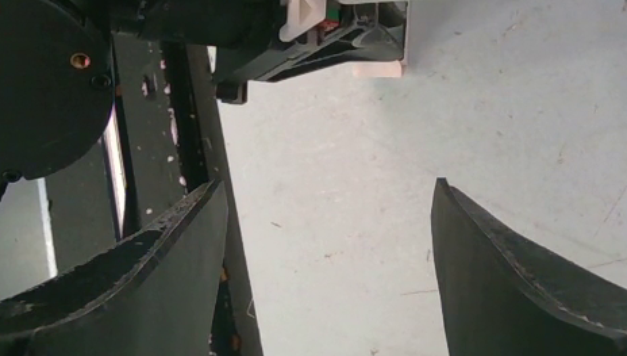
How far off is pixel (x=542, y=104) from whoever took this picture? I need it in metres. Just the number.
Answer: 0.297
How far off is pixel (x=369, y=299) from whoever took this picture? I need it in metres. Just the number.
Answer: 0.337
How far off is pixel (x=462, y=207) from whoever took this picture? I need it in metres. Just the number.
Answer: 0.122
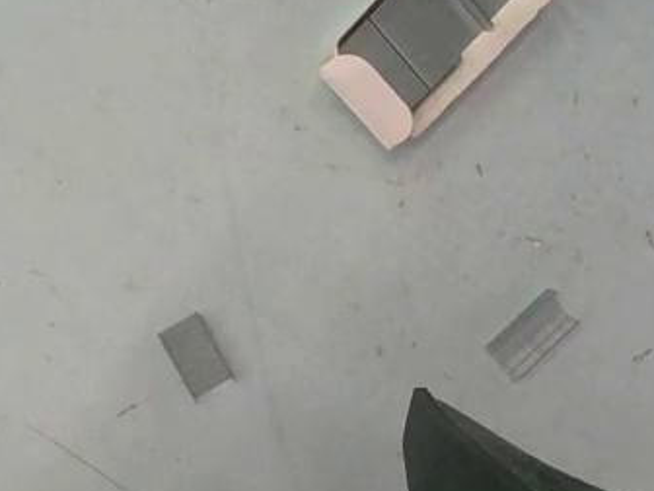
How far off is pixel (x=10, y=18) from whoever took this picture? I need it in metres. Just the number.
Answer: 0.207
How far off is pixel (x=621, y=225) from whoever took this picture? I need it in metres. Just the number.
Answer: 0.273
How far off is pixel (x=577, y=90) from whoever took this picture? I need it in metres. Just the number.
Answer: 0.262
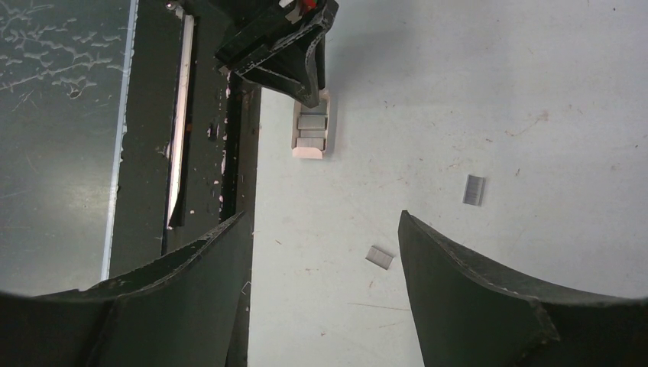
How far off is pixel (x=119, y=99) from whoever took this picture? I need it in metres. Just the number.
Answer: 0.361
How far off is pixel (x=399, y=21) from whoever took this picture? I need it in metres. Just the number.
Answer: 0.326
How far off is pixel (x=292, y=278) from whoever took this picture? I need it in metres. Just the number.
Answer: 0.311
